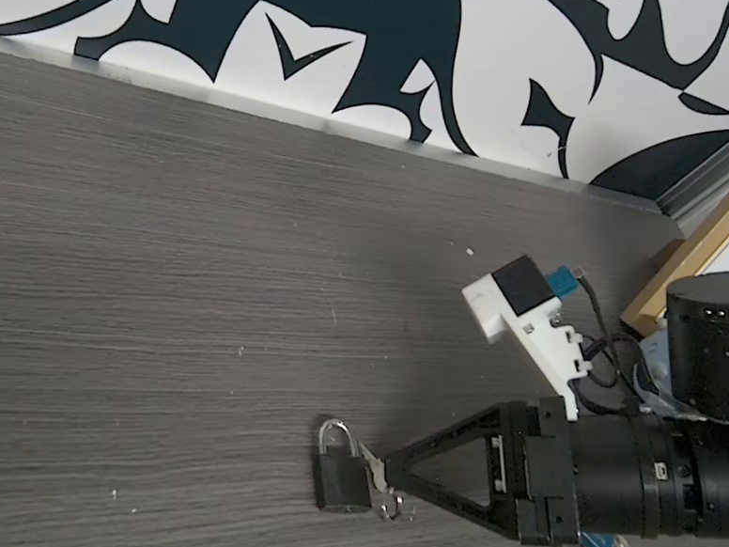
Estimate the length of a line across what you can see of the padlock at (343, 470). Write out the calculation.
Physical span ≈ 5.5 cm
Edge pixels: (342, 420), (344, 511)
Span in the image = √((344 - 342)² + (511 - 420)²) = 91 px
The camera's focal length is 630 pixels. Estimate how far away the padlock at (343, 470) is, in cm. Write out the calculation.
Depth = focal length · physical span / span in the image = 630 · 5.5 / 91 = 38.1 cm
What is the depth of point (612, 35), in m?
0.622
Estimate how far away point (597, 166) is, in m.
0.777
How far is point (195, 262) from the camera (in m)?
0.426
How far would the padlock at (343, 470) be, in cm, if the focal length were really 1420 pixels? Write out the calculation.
Depth = focal length · physical span / span in the image = 1420 · 5.5 / 91 = 85.8 cm
